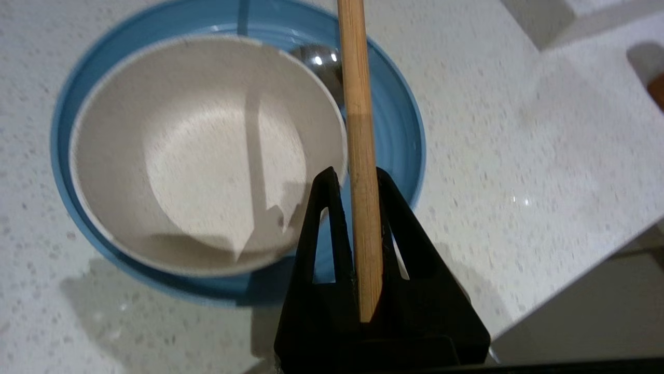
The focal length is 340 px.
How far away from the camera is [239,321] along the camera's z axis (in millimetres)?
175

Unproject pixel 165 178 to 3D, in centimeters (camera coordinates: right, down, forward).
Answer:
(-9.2, -0.7, 18.6)

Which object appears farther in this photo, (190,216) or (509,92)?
(509,92)

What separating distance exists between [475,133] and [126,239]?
0.235 m

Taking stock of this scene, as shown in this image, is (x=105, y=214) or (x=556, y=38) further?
(x=556, y=38)

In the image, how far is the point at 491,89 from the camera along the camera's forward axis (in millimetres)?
273

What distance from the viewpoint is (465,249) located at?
0.708 feet

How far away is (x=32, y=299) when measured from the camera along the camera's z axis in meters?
0.161

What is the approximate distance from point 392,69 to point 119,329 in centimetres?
21.5

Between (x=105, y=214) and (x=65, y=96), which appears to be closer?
(x=105, y=214)

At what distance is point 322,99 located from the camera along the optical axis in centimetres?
17.4

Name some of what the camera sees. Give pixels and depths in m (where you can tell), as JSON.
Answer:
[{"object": "bowl", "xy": [202, 151], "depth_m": 0.196}, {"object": "chopsticks", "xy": [358, 130]}, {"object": "blue plate", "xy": [399, 135], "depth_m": 0.217}, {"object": "white counter", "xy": [519, 171], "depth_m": 0.247}]

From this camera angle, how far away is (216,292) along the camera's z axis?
0.159m

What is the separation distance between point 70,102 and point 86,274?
3.54 inches

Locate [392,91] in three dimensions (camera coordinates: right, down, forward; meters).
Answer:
(0.041, -0.067, 0.222)

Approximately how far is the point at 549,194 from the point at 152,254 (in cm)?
26.1

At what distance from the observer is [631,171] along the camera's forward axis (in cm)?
26.9

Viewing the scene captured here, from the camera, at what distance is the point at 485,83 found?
0.274 metres
